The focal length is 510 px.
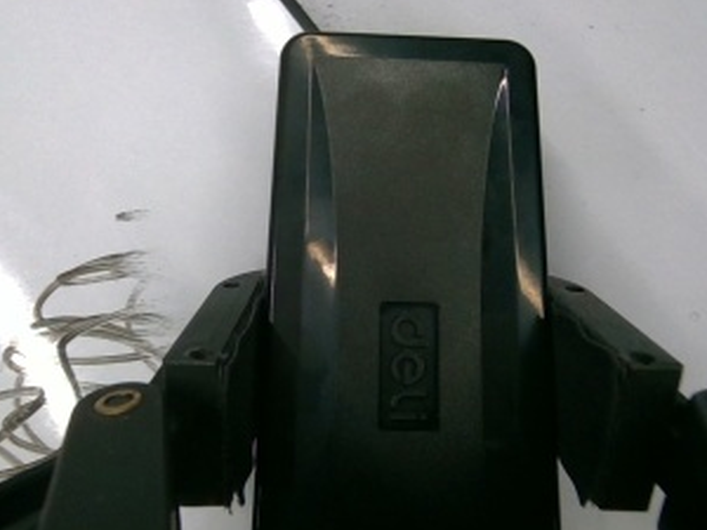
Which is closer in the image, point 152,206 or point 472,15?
point 152,206

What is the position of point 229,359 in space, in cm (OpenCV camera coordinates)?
(-1.6, 1.2, 6.5)

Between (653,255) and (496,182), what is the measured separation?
7.6 centimetres

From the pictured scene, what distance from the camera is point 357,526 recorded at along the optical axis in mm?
69

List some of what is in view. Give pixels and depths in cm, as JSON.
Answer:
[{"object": "eraser", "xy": [406, 307], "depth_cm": 7.5}]

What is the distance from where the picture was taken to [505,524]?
70 mm

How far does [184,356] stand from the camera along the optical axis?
0.063 m

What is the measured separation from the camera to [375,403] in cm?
7.2

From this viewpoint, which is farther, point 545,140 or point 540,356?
point 545,140

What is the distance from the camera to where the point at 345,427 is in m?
0.071

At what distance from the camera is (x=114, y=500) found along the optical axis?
0.047m

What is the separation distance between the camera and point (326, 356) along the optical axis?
74mm

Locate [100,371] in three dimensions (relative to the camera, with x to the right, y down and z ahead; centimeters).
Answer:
(-5.5, 2.3, 11.0)

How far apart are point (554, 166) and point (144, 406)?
4.57 inches

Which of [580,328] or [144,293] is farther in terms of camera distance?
[144,293]

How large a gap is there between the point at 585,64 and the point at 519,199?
0.085m

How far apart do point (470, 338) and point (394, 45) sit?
0.164 ft

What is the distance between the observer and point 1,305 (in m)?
0.111
